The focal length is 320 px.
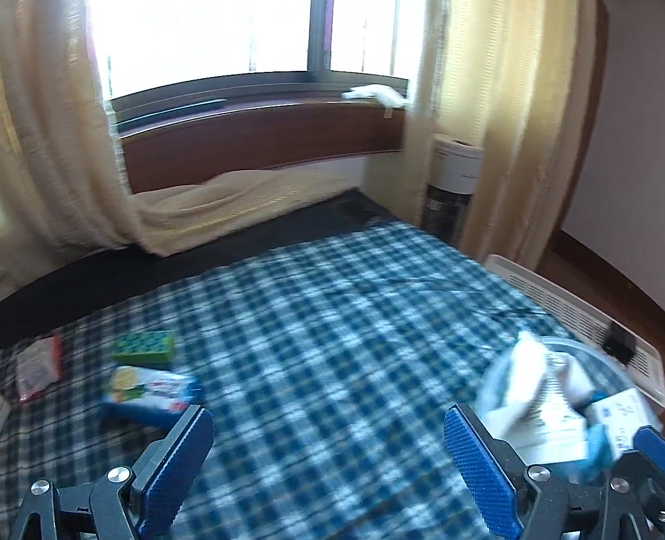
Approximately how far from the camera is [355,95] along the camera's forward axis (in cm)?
57.1

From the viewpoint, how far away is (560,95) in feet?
2.335

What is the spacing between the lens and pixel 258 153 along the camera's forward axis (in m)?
0.490

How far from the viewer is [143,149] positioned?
14.61 inches

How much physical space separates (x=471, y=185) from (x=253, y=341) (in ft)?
1.734

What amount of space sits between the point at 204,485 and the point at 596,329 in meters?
0.741

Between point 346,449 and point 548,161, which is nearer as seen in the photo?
point 346,449

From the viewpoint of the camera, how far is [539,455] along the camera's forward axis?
139mm

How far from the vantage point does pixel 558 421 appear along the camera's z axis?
14.2cm

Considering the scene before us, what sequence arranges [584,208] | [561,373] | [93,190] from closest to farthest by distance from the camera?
1. [561,373]
2. [93,190]
3. [584,208]

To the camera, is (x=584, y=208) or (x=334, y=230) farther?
(x=584, y=208)

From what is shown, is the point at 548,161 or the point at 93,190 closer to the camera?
the point at 93,190

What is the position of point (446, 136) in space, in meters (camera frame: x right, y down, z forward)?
(0.235, -0.286, 0.599)

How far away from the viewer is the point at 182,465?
0.241 feet

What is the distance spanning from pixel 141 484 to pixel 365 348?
0.238 meters

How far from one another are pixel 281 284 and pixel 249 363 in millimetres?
110

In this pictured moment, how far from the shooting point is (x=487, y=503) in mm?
62

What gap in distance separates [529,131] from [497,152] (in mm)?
188

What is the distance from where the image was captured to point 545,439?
0.467 feet

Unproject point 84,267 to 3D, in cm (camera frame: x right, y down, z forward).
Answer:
(-35.7, -2.0, 36.1)

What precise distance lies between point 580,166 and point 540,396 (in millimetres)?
2448

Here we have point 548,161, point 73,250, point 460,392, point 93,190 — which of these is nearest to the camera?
point 460,392

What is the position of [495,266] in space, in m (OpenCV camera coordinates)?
(0.366, -0.019, 0.656)
